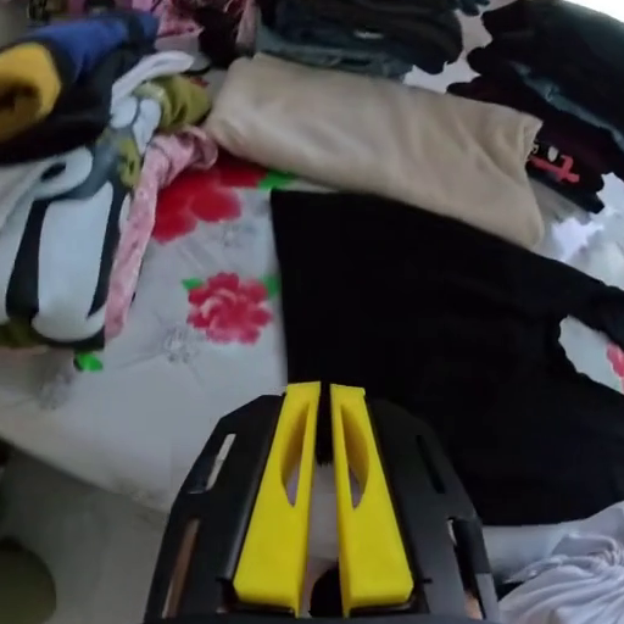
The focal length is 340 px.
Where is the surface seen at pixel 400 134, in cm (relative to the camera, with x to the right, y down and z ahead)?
(11.4, -24.5, 43.6)

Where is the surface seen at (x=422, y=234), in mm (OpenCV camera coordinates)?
(119, -88, 366)

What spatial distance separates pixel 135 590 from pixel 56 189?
1.038 m

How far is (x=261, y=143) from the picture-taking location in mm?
359

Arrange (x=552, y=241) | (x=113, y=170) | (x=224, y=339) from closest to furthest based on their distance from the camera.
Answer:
(x=113, y=170), (x=224, y=339), (x=552, y=241)

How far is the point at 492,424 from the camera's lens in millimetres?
275

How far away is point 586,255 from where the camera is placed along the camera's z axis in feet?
1.678

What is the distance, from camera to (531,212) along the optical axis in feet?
1.369

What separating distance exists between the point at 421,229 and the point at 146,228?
27.5 centimetres

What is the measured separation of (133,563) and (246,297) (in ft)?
3.082

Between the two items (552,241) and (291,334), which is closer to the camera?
(291,334)

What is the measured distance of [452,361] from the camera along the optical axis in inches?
11.75

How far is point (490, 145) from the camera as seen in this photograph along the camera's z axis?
0.483m

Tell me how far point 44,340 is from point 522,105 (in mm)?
702

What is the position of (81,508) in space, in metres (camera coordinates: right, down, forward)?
(-0.703, 0.537, 0.768)

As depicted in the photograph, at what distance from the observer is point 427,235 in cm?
36.7

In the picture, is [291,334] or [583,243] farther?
[583,243]

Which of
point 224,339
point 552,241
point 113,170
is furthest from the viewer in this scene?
point 552,241

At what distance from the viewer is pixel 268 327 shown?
28.8cm

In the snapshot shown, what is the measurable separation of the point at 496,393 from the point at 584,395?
0.511ft

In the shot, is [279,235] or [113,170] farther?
[279,235]

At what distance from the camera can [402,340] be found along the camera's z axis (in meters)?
0.300

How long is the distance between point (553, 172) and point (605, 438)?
516mm
